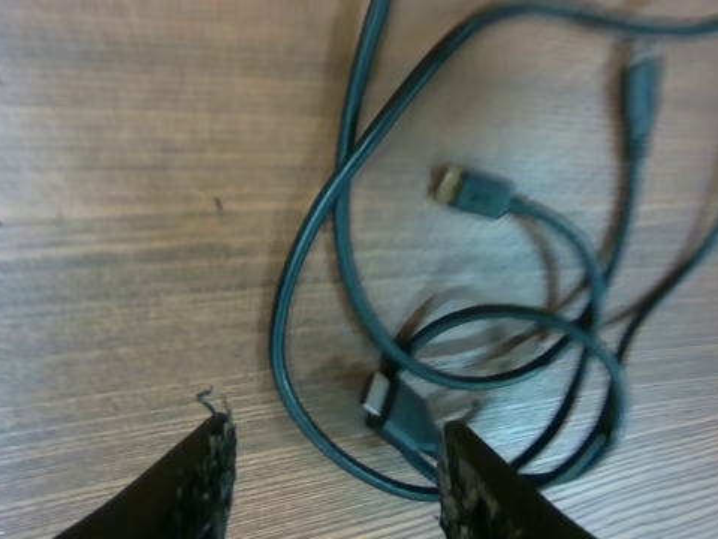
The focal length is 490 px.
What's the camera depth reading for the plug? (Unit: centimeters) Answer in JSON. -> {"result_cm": 17.4}
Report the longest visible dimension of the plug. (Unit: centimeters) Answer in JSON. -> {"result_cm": 3.1}
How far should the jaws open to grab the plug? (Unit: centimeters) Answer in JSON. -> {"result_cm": 1.6}
